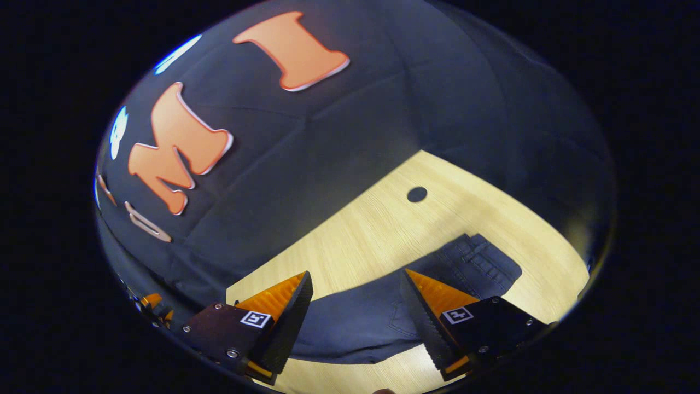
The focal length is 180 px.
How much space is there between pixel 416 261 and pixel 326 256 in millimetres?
260

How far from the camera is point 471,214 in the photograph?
332 mm

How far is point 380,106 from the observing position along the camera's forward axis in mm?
401

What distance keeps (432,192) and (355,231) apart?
24.7 centimetres

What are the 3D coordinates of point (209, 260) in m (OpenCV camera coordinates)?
(-0.608, 0.287, 0.529)

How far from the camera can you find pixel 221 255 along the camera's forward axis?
526mm

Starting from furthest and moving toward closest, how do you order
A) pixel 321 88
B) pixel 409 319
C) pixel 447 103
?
1. pixel 447 103
2. pixel 321 88
3. pixel 409 319

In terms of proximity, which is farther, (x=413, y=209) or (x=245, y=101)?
(x=413, y=209)

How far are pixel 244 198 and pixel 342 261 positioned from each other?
1.066 ft

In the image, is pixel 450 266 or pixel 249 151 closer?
pixel 450 266

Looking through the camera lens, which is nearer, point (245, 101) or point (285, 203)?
point (245, 101)

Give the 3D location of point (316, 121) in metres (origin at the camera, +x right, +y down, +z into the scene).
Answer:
(-0.080, -0.210, 0.363)

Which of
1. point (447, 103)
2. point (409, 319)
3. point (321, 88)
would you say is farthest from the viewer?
point (447, 103)

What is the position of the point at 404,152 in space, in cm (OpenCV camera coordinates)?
(18.3, -18.6, 55.4)

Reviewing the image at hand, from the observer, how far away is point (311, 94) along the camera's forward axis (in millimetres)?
309

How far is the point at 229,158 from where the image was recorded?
325 millimetres

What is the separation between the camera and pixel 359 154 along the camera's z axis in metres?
0.480

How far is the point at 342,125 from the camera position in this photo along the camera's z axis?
39.5cm

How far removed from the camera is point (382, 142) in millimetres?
488

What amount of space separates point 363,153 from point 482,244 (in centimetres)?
40.0

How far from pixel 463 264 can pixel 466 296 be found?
8.92 inches

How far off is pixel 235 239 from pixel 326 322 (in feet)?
1.390

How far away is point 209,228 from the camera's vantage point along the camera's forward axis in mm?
433
